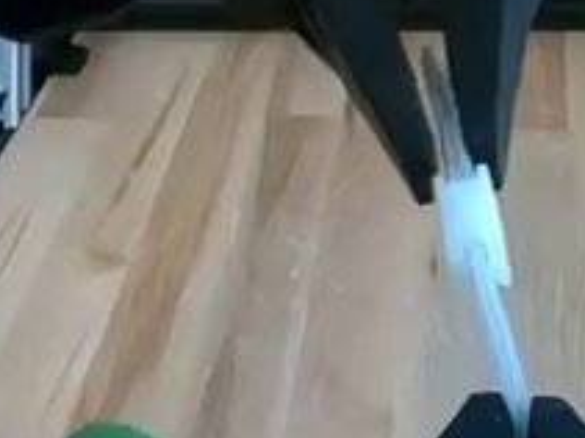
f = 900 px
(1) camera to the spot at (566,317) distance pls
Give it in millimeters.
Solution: Depth: 382 millimeters.
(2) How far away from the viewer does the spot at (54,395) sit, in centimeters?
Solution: About 38.8 centimeters.
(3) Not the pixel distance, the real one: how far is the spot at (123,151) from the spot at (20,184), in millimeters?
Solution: Close to 55 millimeters.
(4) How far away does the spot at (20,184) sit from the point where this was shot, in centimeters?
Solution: 50.1 centimeters, roughly.
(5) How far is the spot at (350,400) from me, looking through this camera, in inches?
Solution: Looks like 14.3 inches.
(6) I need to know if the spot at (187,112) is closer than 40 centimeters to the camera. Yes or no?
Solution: no
